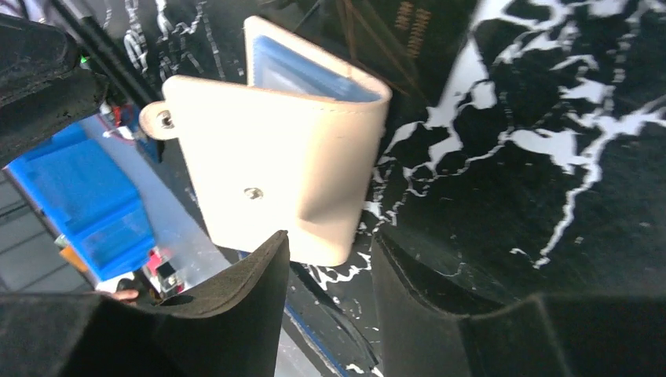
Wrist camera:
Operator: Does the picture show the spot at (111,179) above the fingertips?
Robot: yes
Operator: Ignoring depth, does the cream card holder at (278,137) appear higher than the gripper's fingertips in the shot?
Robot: yes
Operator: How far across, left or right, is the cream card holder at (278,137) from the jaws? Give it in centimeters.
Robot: 1.8 cm left
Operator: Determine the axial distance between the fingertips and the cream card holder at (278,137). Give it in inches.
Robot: approximately 0.5 in
